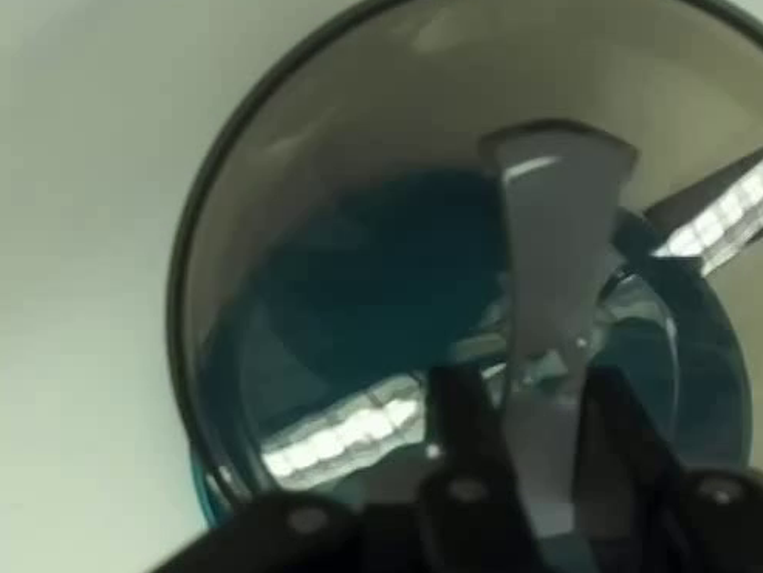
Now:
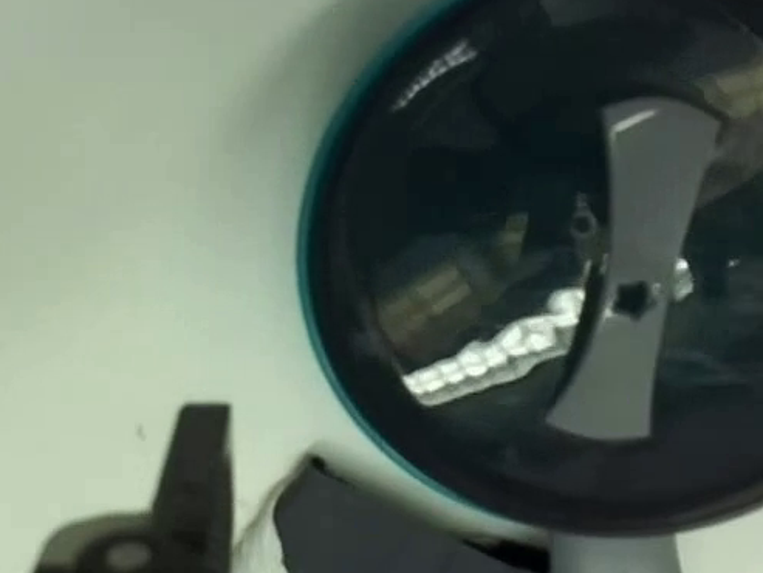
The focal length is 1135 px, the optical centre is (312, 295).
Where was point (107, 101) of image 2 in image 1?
[130, 297]
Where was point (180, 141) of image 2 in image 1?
hidden
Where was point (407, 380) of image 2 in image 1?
moved
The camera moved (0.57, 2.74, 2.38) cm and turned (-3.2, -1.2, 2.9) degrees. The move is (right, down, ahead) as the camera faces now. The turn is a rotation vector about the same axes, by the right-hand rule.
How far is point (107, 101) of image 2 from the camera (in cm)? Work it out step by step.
Match in image 1: (130, 297)
Lens distortion: small
Without the rotation = (130, 297) rotated by (3.2, 1.2, -2.9) degrees = (153, 242)
Disparity in y = 242 - 101 = 141 px
Pixels from centre = 242 - 295 = -53 px
Depth = (focal length * move down - pixels from centre * move ahead) / disparity = (1135 * 2.74 - (-53) * 2.38) / 141 = (3109.9 - (-126.14)) / 141 = 3236.04 / 141 = 23.0 cm
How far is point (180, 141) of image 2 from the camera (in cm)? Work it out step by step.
Match in image 1: hidden, so can't triangulate
Estimated depth: about 23.3 cm
